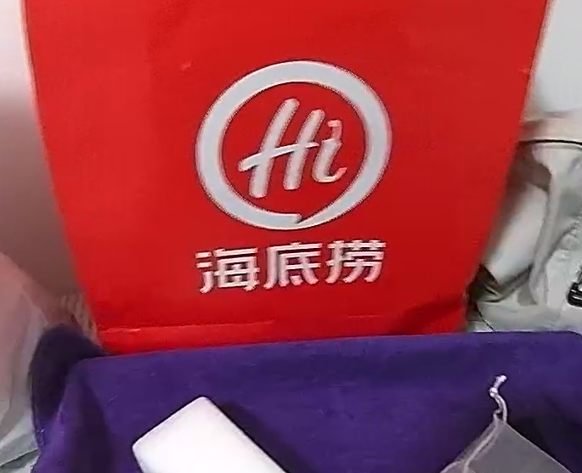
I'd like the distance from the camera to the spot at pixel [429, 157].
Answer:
approx. 24.8 cm
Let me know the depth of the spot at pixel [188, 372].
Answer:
approx. 28.7 cm
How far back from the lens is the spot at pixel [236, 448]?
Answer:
approx. 24.1 cm
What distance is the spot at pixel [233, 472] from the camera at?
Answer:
approx. 23.0 cm
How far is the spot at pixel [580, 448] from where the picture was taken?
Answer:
approx. 27.1 cm
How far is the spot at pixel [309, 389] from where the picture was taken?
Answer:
approx. 29.8 cm
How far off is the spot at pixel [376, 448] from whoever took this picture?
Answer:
approx. 27.6 cm
